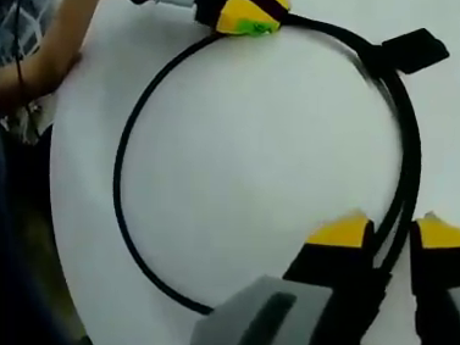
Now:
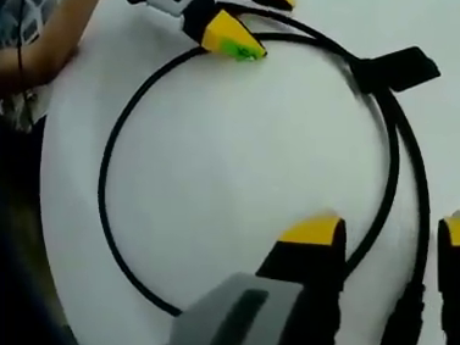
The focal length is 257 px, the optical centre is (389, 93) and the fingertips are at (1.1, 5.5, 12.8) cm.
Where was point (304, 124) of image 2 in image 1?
[317, 112]
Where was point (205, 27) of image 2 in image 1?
[219, 11]
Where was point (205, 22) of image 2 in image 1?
[219, 7]
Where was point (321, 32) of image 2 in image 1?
[325, 21]
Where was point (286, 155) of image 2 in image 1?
[302, 144]
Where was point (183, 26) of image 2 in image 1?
[196, 15]
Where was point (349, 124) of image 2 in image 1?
[362, 110]
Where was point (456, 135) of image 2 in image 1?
out of view
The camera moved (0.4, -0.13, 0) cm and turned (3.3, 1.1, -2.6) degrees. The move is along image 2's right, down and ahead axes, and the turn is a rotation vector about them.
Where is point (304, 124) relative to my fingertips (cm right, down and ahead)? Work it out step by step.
Same point in image 1: (317, 112)
Lens distortion: small
Without the rotation = (317, 112) rotated by (-3.3, -1.1, 2.6) degrees = (310, 124)
Parallax in x = 310 − 304 = 6 px, too small to triangulate
Depth ≈ 15.1 cm
Right of the camera ≈ -5.2 cm
Down from the camera ≈ 2.0 cm
From the fingertips = (right, down, depth) − fingertips = (-5.2, 2.0, 15.1) − (1.1, 5.5, 12.8) = (-6.3, -3.5, 2.3) cm
Is that point where the fingertips would close? no
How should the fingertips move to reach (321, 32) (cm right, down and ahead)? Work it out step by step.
Same point in image 1: (325, 21)
Lens distortion: small
Without the rotation = (325, 21) rotated by (-3.3, -1.1, 2.6) degrees = (324, 34)
Parallax in x = 324 − 321 = 3 px, too small to triangulate
Depth ≈ 20.3 cm
Right of the camera ≈ -5.6 cm
Down from the camera ≈ -5.0 cm
From the fingertips = (right, down, depth) − fingertips = (-5.6, -5.0, 20.3) − (1.1, 5.5, 12.8) = (-6.7, -10.5, 7.5) cm
Is that point where the fingertips would close? no
